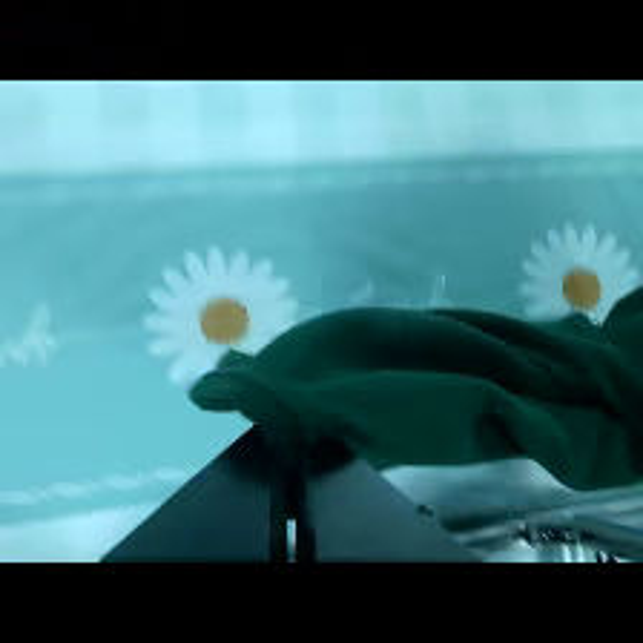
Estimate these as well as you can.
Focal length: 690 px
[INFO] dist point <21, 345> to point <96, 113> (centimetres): 19.0
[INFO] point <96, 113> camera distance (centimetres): 53.6
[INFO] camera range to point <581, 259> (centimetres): 60.4
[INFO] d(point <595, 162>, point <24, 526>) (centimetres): 56.3
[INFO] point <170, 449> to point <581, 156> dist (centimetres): 44.3
